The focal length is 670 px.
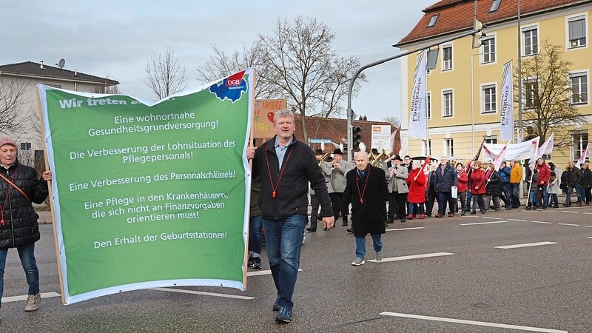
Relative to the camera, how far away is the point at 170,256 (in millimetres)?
7066

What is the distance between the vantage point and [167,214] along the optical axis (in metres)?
7.05

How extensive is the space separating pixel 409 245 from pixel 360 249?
113 inches

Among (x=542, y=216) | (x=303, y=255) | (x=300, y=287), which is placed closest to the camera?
(x=300, y=287)

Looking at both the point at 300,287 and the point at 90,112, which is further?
the point at 300,287

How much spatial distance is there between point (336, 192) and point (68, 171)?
35.5 ft

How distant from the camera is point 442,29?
5019cm

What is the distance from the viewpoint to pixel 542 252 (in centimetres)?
1169

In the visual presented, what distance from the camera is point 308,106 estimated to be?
50375mm

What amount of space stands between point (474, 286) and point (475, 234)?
696cm

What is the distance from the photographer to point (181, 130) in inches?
280

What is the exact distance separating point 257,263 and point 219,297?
237cm

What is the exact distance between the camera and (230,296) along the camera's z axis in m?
7.65

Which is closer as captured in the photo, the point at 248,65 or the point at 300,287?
the point at 300,287

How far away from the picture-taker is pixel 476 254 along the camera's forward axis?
11.5 m

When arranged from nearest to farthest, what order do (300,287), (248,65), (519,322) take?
(519,322) < (300,287) < (248,65)

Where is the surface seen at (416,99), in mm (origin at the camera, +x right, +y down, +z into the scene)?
(5142, -2846, 28453)

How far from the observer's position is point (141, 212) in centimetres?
700

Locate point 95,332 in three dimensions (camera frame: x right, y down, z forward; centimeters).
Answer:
(-182, 150, 605)

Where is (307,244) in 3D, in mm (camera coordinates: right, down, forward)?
(222, 1509, 12938)

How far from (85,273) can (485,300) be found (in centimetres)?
432

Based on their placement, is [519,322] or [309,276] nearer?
[519,322]

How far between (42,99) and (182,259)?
217cm
